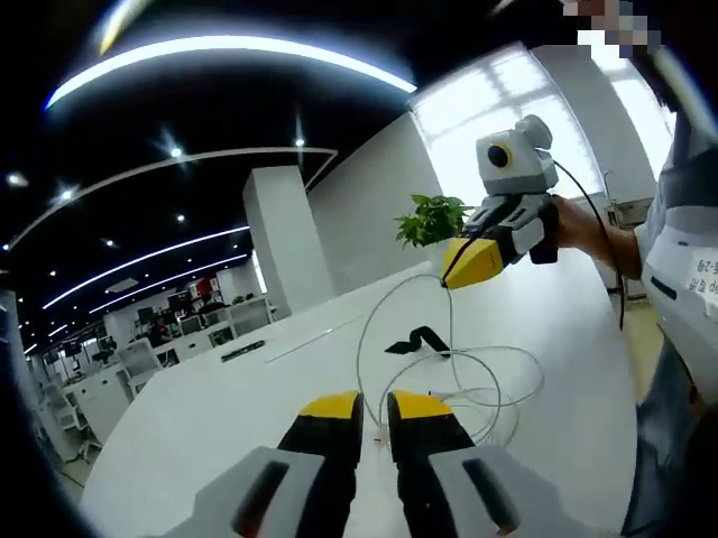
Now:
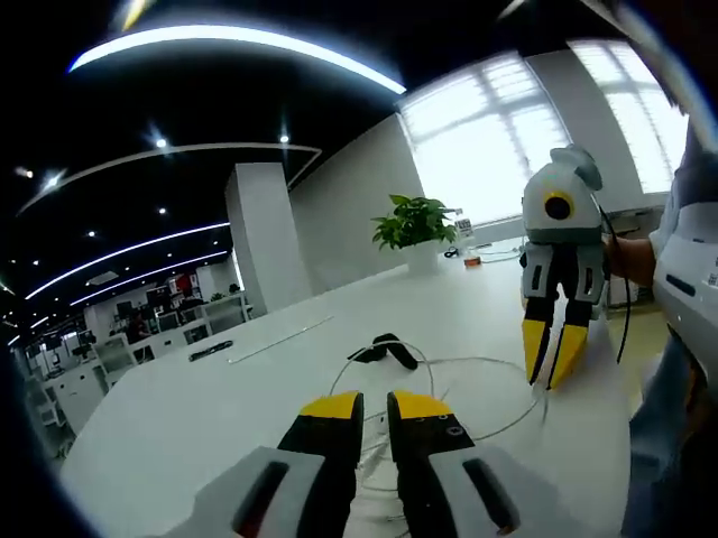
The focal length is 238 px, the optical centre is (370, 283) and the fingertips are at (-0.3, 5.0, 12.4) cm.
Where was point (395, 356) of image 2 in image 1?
[431, 347]
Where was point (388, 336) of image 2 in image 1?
[424, 329]
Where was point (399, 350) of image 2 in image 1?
[434, 341]
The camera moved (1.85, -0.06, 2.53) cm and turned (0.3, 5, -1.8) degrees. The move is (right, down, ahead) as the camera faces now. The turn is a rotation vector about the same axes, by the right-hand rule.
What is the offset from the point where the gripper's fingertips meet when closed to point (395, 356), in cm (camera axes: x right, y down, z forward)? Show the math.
In image 1: (431, 347)
Lens distortion: too large to triangulate
Estimated depth: about 25.9 cm
Right of the camera: about 2.8 cm
Down from the camera: about 8.3 cm
Offset = (right, down, depth) - fingertips = (2.8, 8.3, 25.9) - (-0.3, 5.0, 12.4) = (3.1, 3.3, 13.5) cm
Is that point where the fingertips would close? no
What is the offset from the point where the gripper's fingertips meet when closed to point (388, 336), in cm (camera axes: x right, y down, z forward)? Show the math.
In image 1: (424, 329)
Lens distortion: too large to triangulate
Estimated depth: about 28.9 cm
Right of the camera: about 2.2 cm
Down from the camera: about 6.6 cm
Offset = (right, down, depth) - fingertips = (2.2, 6.6, 28.9) - (-0.3, 5.0, 12.4) = (2.5, 1.6, 16.5) cm
Is that point where the fingertips would close? no
